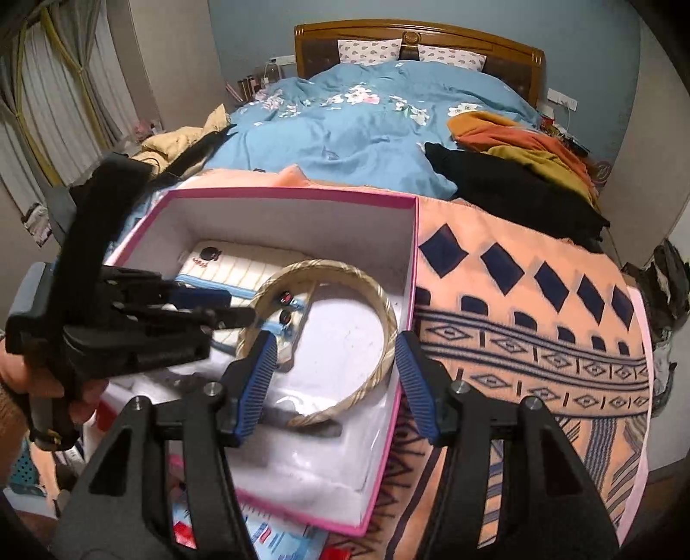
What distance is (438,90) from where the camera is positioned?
3.327ft

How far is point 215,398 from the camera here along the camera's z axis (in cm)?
6.9

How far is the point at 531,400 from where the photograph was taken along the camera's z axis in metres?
0.06

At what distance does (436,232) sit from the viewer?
1.083 feet

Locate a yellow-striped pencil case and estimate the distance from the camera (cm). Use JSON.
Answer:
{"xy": [241, 267], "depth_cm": 30.0}

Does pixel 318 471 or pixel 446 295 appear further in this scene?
pixel 446 295

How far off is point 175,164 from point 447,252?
0.74m

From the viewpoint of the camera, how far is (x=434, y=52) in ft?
3.69

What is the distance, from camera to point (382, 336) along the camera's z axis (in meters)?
0.25

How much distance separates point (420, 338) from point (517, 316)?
12.1cm

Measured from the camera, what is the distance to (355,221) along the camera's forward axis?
0.25 meters

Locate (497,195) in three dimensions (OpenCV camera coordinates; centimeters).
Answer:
(38.6, -17.6, 52.5)

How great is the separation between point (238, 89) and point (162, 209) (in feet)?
8.57

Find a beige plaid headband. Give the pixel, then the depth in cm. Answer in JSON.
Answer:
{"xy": [387, 325], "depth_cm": 23.5}

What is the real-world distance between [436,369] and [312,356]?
17.7 centimetres

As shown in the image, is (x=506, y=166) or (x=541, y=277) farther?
(x=506, y=166)

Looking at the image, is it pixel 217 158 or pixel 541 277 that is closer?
pixel 541 277

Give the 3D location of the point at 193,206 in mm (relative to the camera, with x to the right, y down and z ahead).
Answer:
(-174, -77, 288)

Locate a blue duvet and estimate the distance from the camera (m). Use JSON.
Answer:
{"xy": [345, 120], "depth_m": 0.745}

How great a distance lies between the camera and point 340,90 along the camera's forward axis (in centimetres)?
115.5
